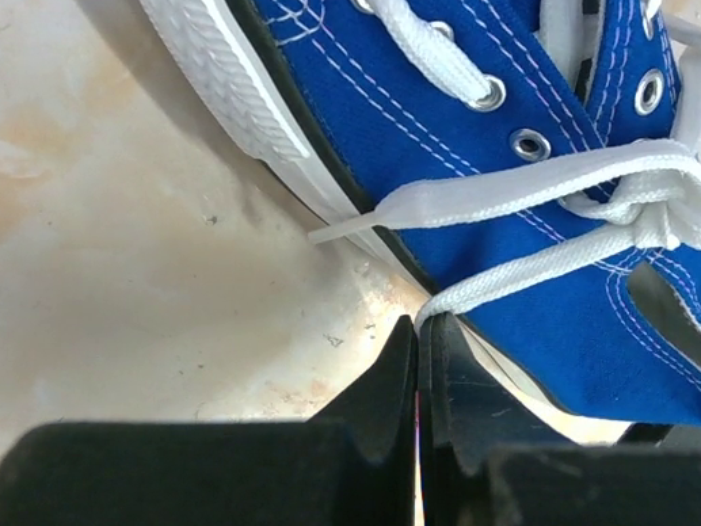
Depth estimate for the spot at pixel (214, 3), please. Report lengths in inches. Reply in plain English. The camera sees the spot at pixel (214, 3) at a depth of 3.6 in.
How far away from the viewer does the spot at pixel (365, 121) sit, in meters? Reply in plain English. From where the picture was taken, the spot at pixel (365, 121) is about 0.110 m away.
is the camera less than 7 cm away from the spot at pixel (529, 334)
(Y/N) N
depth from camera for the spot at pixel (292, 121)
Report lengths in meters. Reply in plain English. The estimated depth of the spot at pixel (292, 121) from the camera is 0.107 m.
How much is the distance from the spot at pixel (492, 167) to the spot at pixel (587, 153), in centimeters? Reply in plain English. Straight-line distance, the spot at pixel (492, 167) to the spot at pixel (587, 153): 2.2 cm.
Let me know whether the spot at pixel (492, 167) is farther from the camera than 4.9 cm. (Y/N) Y
